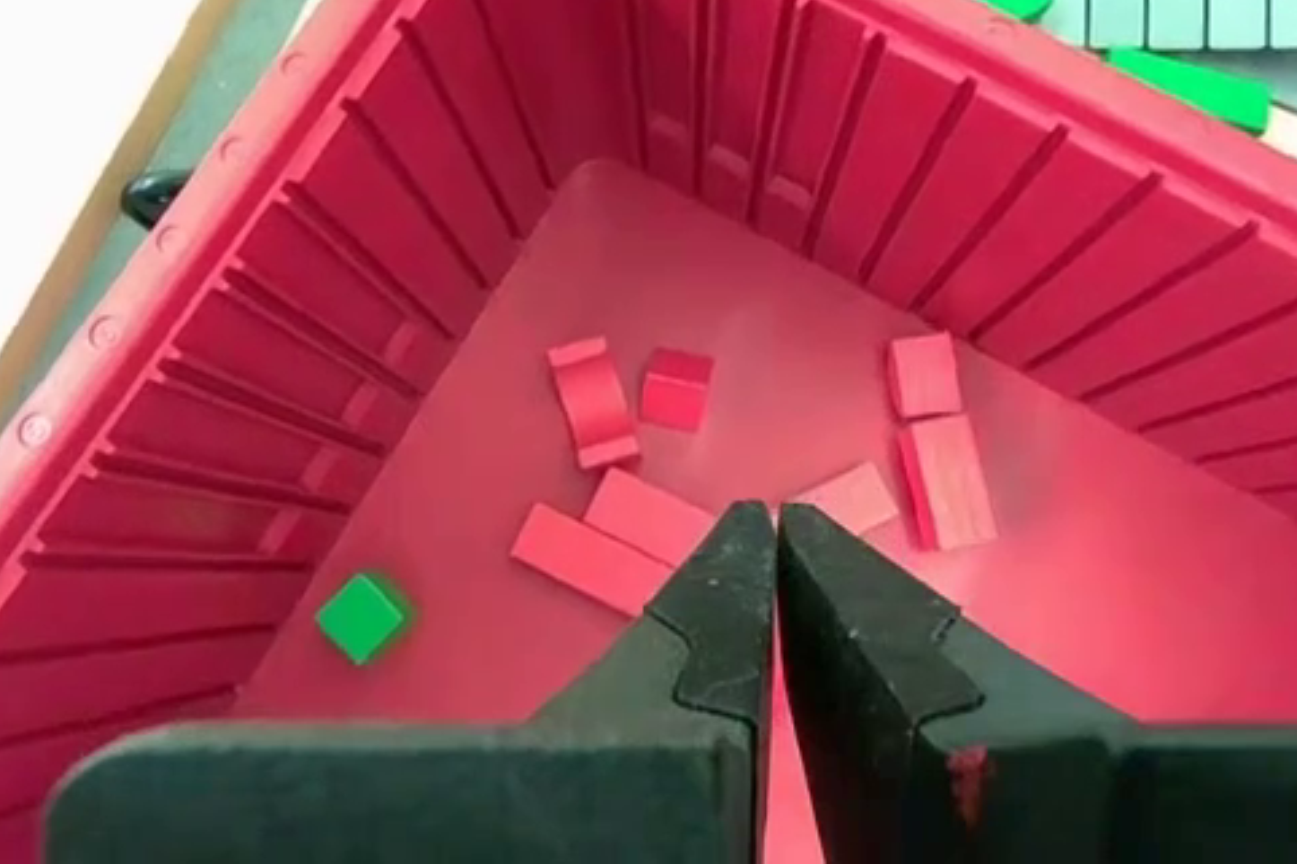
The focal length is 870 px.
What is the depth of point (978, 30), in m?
0.28
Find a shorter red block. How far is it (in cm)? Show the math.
Location: (940, 450)
Opposite edges: (931, 418), (960, 544)
Size in the image = √((960 - 931)² + (544 - 418)²) = 129 px
Actual size ≈ 6.2 cm
Distance = focal length · actual size / size in the image = 870 · 6.2 / 129 = 41.8 cm
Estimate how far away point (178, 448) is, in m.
0.29
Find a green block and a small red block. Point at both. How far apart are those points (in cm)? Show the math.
Green block: pixel (1228, 95), depth ≈ 47.3 cm
Small red block: pixel (921, 353), depth ≈ 43.0 cm
Difference in the image plane ≈ 23.1 cm
Depth difference = 47.3 - 43.0 = 4.3 cm
Distance = √(difference in the image plane² + depth difference²) = √(23.1² + 4.3²) = 23.5 cm
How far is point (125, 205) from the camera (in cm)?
48.9
